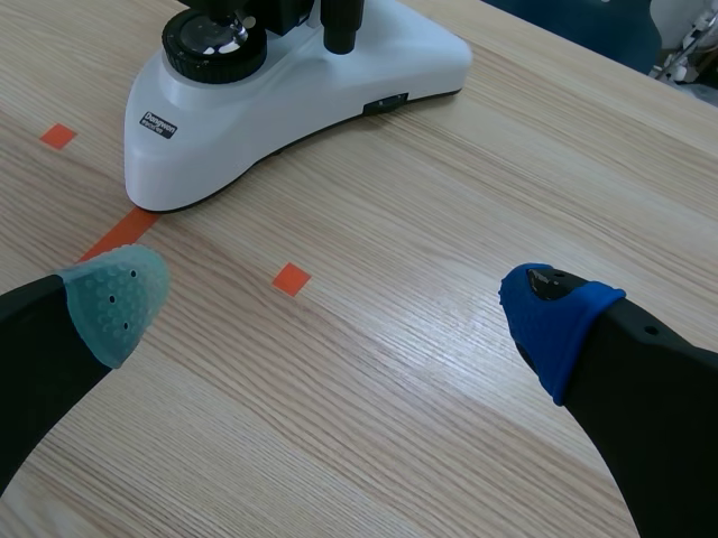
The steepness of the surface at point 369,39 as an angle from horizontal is 19°.
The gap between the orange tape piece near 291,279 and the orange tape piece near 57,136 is 20 cm.
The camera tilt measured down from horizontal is 63°.
